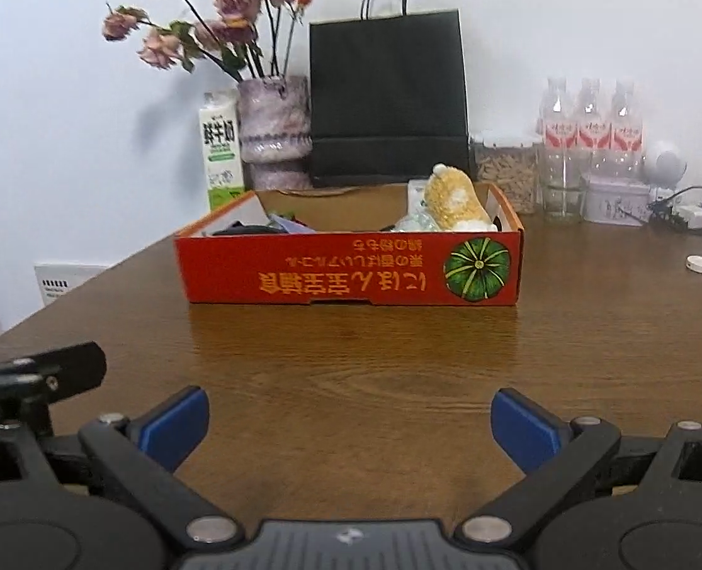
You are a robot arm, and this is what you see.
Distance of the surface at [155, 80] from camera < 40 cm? No
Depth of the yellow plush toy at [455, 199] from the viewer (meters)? 0.473 m
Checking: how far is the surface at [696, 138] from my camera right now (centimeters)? 66.6 cm
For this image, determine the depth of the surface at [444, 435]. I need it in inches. 10.4 in
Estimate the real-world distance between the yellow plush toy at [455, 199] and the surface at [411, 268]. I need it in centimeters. 11.1 cm
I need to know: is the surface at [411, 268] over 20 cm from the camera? Yes
